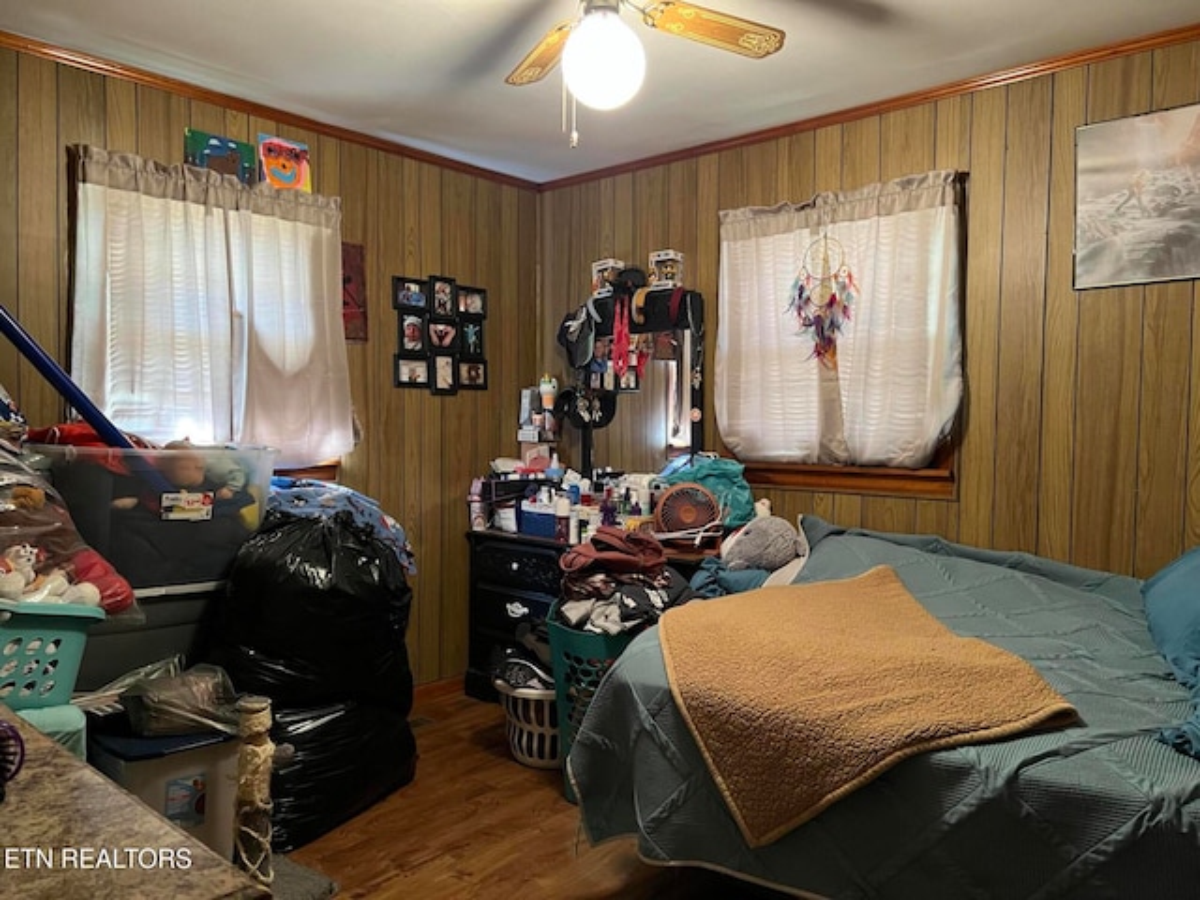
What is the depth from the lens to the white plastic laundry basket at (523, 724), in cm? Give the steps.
Opposite edges: (525, 687), (533, 768)
Actual size across the line of sight: about 28.6 cm
Apparent size = sqrt((533 - 525)^2 + (768 - 687)^2) = 81 px
Focal length: about 850 px
Distance = focal length * actual size / apparent size = 850 * 28.6 / 81 = 300.1 cm
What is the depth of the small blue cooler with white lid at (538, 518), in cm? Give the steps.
Opposite edges: (516, 520), (556, 520)
Actual size across the line of sight: about 16.6 cm
Apparent size = 556 - 516 = 40 px
Distance = focal length * actual size / apparent size = 850 * 16.6 / 40 = 352.8 cm
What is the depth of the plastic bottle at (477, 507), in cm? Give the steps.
Opposite edges: (474, 478), (479, 531)
Actual size across the line of sight: about 23.7 cm
Apparent size = sqrt((479 - 474)^2 + (531 - 478)^2) = 53 px
Distance = focal length * actual size / apparent size = 850 * 23.7 / 53 = 380.1 cm
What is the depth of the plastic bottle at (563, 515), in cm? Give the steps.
Opposite edges: (562, 494), (563, 543)
Actual size across the line of sight: about 20.2 cm
Apparent size = sqrt((563 - 562)^2 + (543 - 494)^2) = 49 px
Distance = focal length * actual size / apparent size = 850 * 20.2 / 49 = 350.4 cm
